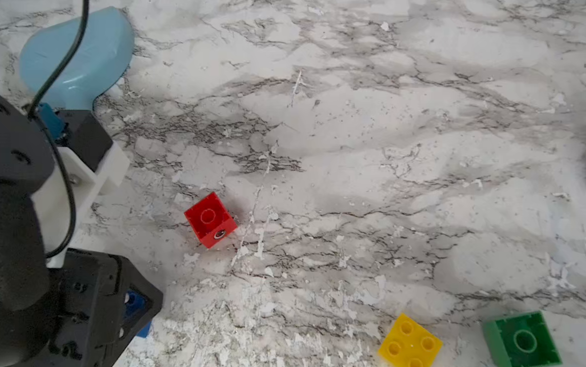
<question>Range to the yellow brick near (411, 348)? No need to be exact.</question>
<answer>22 cm</answer>
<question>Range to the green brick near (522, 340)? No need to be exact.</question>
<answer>22 cm</answer>
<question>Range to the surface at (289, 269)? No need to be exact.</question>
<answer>28 cm</answer>
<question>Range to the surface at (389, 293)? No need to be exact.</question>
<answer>26 cm</answer>
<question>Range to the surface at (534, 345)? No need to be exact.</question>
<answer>21 cm</answer>
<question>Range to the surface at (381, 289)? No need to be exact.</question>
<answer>26 cm</answer>
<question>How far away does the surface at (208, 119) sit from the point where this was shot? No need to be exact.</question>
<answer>36 cm</answer>
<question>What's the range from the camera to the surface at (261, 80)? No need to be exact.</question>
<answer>38 cm</answer>
